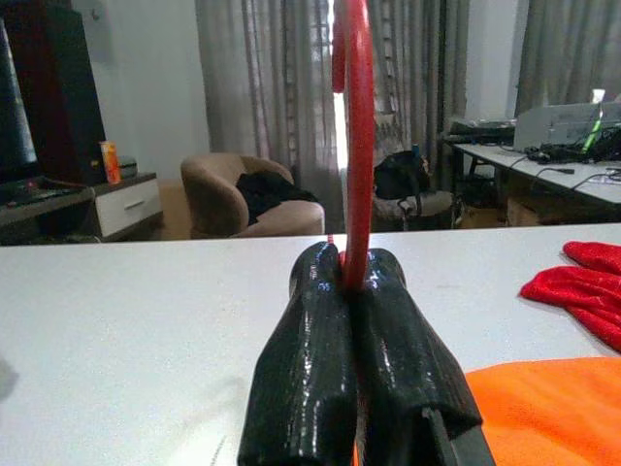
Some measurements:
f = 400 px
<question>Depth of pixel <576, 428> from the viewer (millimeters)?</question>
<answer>182</answer>
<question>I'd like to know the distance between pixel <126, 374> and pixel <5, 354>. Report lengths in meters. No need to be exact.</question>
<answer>0.13</answer>
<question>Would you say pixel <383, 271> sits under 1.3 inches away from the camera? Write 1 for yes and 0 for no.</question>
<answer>0</answer>
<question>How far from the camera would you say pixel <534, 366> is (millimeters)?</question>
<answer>233</answer>
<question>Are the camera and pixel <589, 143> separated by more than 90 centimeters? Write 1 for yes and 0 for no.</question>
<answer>1</answer>
